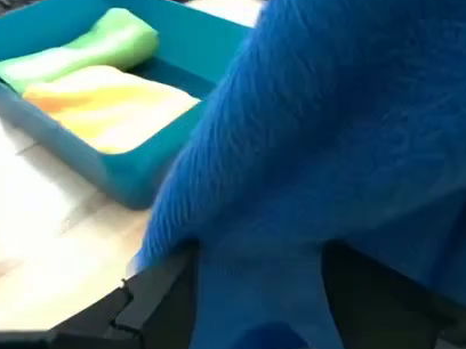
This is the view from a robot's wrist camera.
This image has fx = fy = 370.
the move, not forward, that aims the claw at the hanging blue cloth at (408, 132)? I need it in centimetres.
right: 2.6, up: 4.1

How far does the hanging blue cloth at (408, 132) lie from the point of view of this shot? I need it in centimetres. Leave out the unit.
7.4

